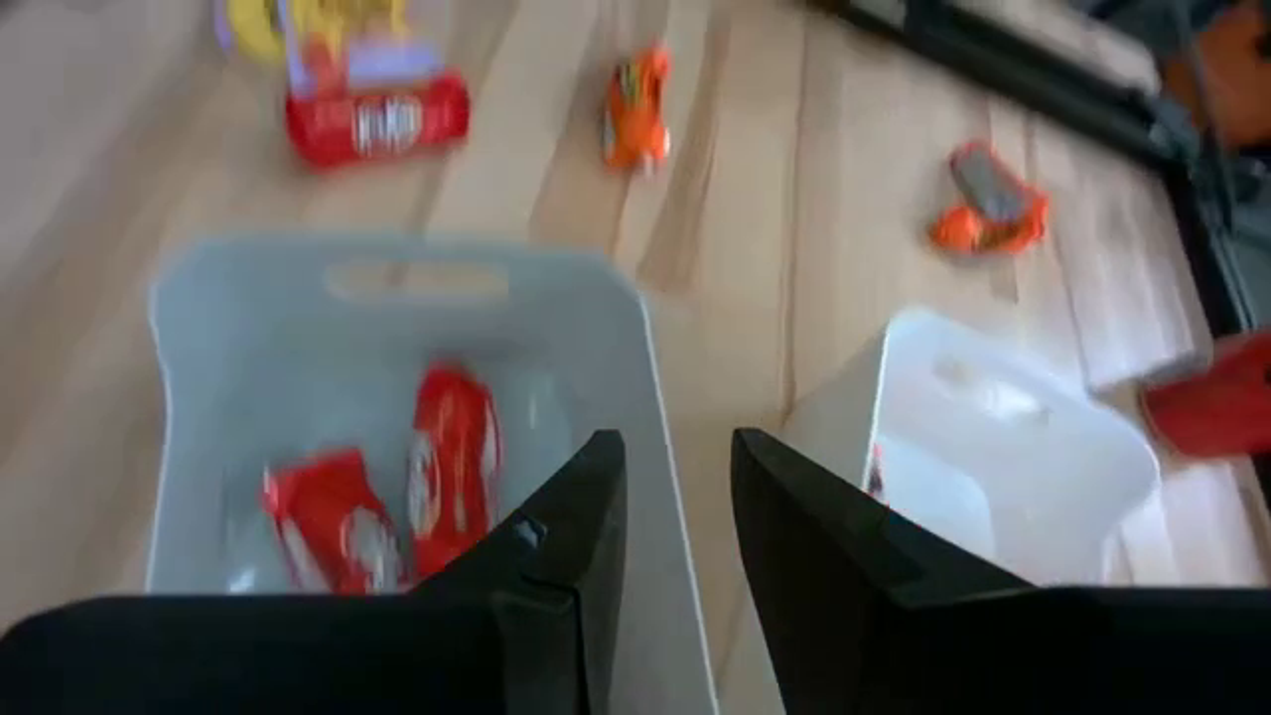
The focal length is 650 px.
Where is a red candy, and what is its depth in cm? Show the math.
Position in the image: (324, 507)
Edges: (284, 546), (386, 513)
Size in pixels = √((386 - 284)² + (546 - 513)²) = 107 px
Real size ≈ 3.4 cm
Distance from the camera = focal length · real size / size in pixels = 650 · 3.4 / 107 = 20.7 cm
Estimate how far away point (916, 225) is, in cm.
40.7
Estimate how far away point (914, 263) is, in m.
0.392
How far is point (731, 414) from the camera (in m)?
0.303
